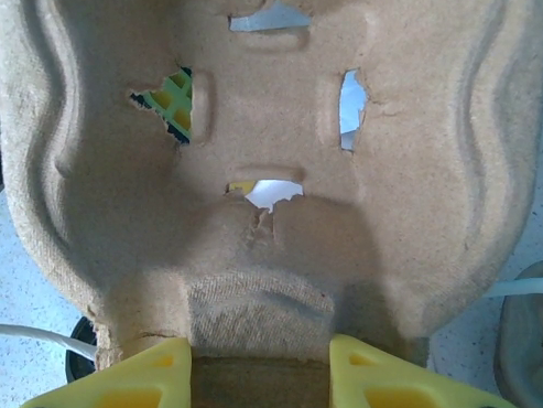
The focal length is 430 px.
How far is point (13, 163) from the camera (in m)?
0.084
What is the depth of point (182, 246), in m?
0.104
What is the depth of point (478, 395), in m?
0.066
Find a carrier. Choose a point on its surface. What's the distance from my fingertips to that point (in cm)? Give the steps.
Where the fingertips would meet: pixel (261, 362), depth ≈ 9.3 cm
Carrier: pixel (275, 131), depth ≈ 12.0 cm
Ahead = object depth - fingertip depth = 12.0 - 9.3 = 2.7 cm
Right of the fingertips ≈ 0.4 cm
Down from the fingertips ≈ -5.4 cm
Straight-line distance = √(ahead² + right² + down²) = √(2.7² + 0.4² + (-5.4)²) = 6.1 cm
